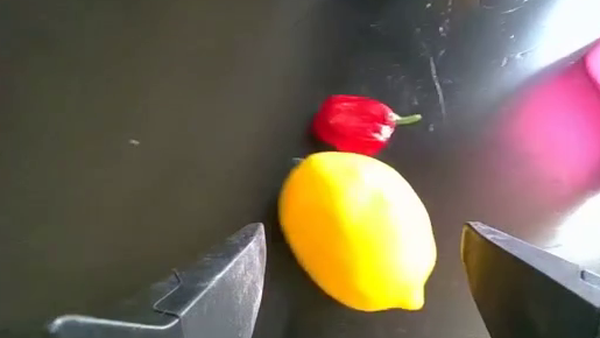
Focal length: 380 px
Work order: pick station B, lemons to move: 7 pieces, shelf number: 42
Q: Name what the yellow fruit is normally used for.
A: Flavoring food and drinks
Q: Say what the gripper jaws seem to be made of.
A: They seem to be made of dark, hard plastic.
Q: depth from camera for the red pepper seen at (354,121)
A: 6.9 inches
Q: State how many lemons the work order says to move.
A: 7 pieces
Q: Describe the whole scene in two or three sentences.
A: A yellow lemon and a small red pepper with a green stem sit close together on a dark, shiny surface with some scratches. Two dark gripper jaws reach in from the bottom of the view, on either side of the lemon. Part of a bright pink object shows at the right edge, with a pink glow on the surface beside it.
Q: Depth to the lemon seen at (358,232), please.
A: 5.2 inches
